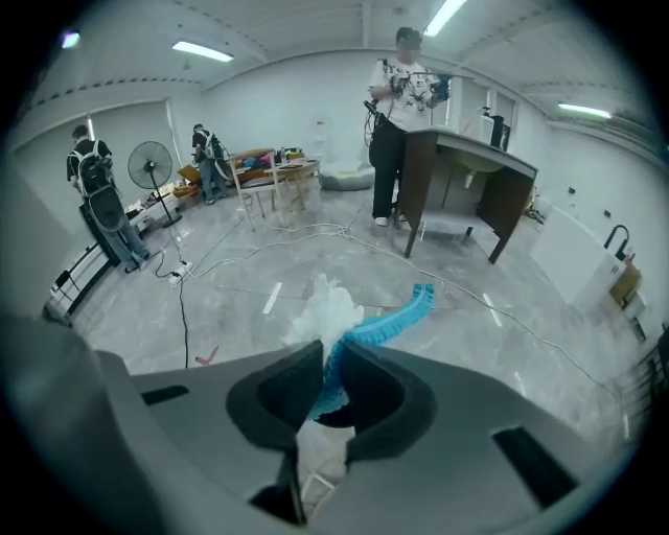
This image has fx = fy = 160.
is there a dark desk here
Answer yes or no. Yes
